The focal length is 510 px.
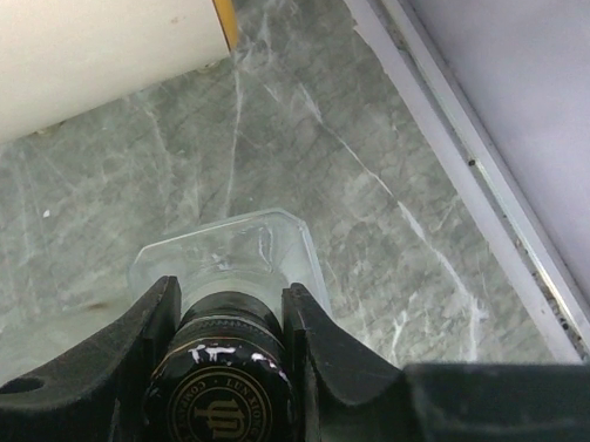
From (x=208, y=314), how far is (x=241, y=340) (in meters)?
0.016

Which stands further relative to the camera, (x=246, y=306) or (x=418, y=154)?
(x=418, y=154)

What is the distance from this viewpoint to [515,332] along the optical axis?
373mm

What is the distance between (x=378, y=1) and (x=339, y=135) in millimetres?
104

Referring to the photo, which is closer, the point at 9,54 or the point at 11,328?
the point at 9,54

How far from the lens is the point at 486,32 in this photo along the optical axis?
0.346m

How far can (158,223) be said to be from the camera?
1.189 feet

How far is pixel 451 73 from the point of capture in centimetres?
38.8

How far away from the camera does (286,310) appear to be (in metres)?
0.127

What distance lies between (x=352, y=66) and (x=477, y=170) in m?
0.119

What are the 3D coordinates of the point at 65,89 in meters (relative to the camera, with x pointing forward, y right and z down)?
(0.225, -0.105, -0.060)

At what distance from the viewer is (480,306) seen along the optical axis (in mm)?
372

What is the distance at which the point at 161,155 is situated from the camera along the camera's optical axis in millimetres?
363

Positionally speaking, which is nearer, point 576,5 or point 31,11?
point 31,11

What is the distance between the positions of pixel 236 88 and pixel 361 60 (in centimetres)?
9.2

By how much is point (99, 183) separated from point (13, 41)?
0.189 metres

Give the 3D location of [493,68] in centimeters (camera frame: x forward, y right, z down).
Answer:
(36.2, 13.5, -10.5)

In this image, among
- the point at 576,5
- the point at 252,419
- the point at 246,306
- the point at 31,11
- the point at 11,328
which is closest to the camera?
the point at 252,419

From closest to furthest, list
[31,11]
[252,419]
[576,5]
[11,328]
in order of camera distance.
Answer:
[252,419], [31,11], [576,5], [11,328]

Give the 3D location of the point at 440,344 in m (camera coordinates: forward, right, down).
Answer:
(0.370, 0.103, 0.088)

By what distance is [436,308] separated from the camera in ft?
1.215

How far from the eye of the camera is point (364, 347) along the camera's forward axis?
94 millimetres

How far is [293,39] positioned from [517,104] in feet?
0.529
